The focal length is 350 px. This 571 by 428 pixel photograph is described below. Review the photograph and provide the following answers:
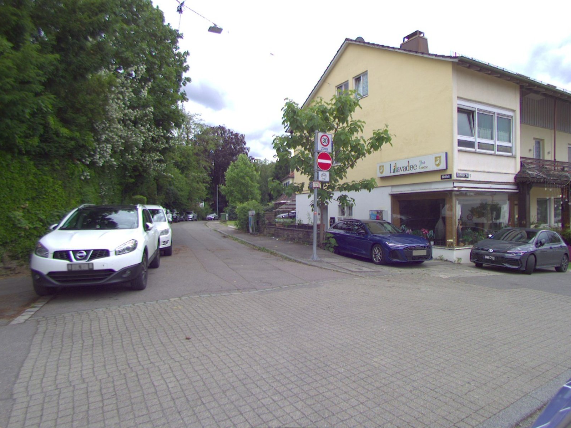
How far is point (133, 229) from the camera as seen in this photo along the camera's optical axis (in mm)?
6810

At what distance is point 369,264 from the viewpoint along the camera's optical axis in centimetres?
1072

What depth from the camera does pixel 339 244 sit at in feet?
45.6

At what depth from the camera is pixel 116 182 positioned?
1368 cm

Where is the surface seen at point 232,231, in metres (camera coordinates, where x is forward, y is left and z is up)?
(23.46, 3.45, -1.13)

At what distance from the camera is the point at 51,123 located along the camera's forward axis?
8.39m

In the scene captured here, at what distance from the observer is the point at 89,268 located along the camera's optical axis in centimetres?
588

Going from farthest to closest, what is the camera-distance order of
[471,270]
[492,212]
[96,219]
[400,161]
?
[492,212]
[400,161]
[471,270]
[96,219]

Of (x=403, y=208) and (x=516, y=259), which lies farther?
(x=403, y=208)

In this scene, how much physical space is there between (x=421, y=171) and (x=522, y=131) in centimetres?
774

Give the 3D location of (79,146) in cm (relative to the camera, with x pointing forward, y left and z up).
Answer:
(990, 572, 180)

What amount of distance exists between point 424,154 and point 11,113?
1280 centimetres

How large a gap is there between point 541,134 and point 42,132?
21882 mm

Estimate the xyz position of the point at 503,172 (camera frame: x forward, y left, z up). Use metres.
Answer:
(14.15, -8.81, 1.63)

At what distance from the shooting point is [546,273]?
10.9m

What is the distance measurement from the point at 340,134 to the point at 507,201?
806 cm

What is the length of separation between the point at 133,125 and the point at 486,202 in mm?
15963

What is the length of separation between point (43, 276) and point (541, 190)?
21.7 m

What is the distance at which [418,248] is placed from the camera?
10945 millimetres

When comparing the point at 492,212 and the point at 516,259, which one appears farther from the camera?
the point at 492,212

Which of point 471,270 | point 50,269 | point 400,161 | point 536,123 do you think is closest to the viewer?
point 50,269

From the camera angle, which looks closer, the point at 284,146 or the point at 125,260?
the point at 125,260

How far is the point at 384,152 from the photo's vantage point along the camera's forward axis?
51.7 feet
